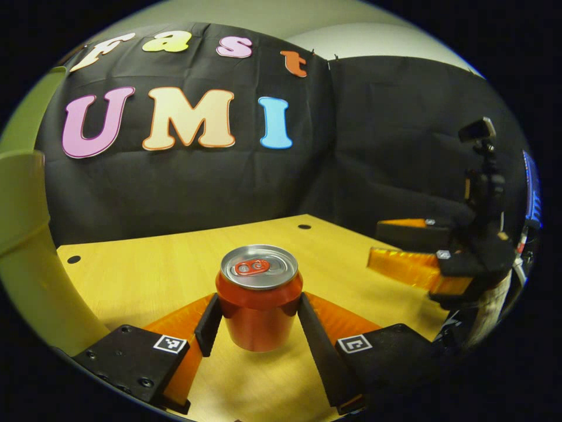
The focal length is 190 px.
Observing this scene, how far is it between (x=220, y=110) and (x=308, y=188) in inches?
23.22

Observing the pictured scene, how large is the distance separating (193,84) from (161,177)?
0.442 metres

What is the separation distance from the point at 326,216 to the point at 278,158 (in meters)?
0.480

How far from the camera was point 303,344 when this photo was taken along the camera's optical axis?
0.181 m

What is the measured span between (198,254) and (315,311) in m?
0.411

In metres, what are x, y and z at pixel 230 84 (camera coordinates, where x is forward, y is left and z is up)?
(0.584, 0.190, 0.601)

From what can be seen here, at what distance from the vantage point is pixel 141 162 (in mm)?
473

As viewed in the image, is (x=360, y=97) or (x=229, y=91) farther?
(x=360, y=97)

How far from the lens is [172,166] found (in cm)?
54.7

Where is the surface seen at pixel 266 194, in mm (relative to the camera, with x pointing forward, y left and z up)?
(800, 64, 82)

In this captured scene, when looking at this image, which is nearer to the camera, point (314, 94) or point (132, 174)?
point (132, 174)

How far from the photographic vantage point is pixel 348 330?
79mm

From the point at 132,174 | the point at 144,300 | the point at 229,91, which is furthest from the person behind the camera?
the point at 229,91

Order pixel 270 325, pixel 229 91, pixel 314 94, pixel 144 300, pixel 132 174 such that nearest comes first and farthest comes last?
1. pixel 270 325
2. pixel 144 300
3. pixel 132 174
4. pixel 229 91
5. pixel 314 94

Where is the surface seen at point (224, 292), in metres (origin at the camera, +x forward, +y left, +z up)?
(0.104, 0.035, -0.059)

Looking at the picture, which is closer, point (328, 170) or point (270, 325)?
point (270, 325)

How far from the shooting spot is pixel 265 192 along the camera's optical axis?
2.609 ft

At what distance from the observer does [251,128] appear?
2.253 feet

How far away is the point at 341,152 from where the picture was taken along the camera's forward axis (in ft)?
2.988

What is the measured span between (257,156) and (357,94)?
0.668 m

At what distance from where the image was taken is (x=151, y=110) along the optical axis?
438 millimetres

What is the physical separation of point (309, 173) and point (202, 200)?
1.795ft

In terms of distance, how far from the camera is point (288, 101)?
2.477 feet
